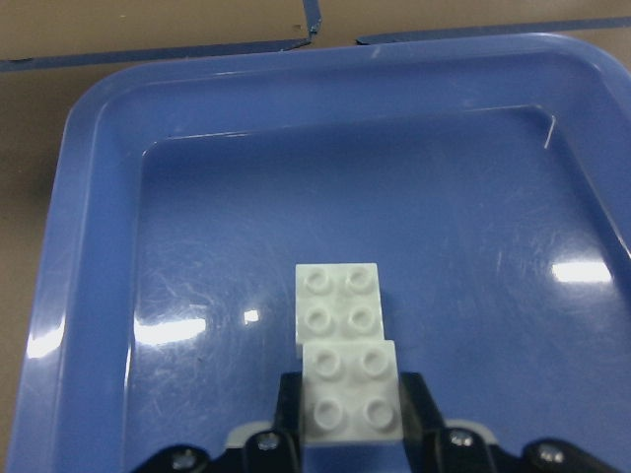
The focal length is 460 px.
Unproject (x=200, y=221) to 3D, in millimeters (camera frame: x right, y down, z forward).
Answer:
(-54, -7, 213)

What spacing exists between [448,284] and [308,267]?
0.064 metres

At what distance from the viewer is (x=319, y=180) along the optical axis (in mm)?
225

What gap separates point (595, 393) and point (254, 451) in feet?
0.455

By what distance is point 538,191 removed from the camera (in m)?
0.223

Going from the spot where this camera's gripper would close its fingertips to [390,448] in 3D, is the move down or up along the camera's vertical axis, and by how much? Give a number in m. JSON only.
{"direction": "down", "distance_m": 0.019}

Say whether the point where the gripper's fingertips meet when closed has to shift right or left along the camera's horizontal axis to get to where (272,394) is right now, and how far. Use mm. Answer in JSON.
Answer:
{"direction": "left", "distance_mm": 29}

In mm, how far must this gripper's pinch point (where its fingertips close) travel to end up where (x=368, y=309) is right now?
32

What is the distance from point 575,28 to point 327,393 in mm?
282

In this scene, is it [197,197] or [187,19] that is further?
[187,19]

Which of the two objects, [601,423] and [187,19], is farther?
[187,19]

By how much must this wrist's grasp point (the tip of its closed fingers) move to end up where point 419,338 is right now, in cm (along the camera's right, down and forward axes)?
(3.0, -1.6, 2.6)

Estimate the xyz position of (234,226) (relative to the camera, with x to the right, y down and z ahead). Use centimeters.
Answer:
(-3.8, -0.5, 21.2)

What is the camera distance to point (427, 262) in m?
0.203

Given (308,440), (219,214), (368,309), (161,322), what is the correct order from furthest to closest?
(219,214)
(161,322)
(368,309)
(308,440)

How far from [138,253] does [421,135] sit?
0.151m

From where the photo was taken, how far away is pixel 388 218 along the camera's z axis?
21.5 centimetres

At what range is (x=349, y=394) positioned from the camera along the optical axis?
0.151 metres

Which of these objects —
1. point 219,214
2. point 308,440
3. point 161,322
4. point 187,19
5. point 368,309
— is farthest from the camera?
point 187,19

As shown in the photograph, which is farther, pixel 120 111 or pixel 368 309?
pixel 120 111

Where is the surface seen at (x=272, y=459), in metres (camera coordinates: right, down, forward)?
(-0.010, 0.051, 0.106)

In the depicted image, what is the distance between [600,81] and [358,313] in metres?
0.170

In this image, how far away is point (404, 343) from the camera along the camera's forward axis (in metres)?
0.185

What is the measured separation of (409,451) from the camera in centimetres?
13.8

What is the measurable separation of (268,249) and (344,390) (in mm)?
77

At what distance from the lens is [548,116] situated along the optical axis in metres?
0.247

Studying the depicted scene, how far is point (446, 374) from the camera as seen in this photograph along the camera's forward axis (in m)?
0.179
